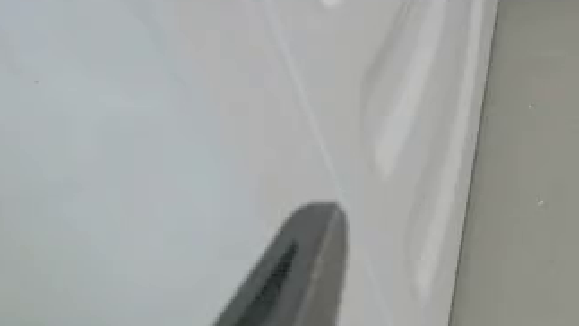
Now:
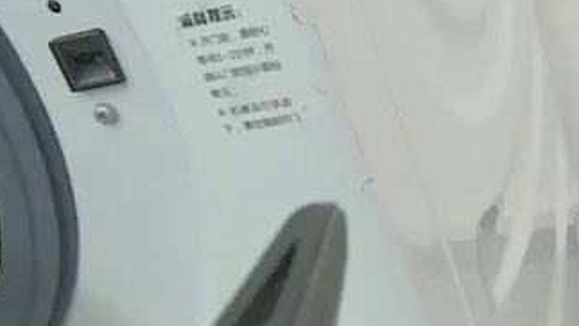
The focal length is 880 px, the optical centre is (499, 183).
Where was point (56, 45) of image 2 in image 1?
out of view
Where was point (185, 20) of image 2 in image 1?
out of view
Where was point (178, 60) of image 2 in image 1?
out of view
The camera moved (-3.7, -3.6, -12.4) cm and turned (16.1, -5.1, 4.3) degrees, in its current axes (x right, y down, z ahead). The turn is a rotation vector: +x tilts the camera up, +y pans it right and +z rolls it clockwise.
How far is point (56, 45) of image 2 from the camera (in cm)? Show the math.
In image 1: out of view, so can't triangulate
Depth ≈ 32.7 cm
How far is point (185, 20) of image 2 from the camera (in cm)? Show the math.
In image 1: out of view, so can't triangulate
Depth ≈ 29.4 cm
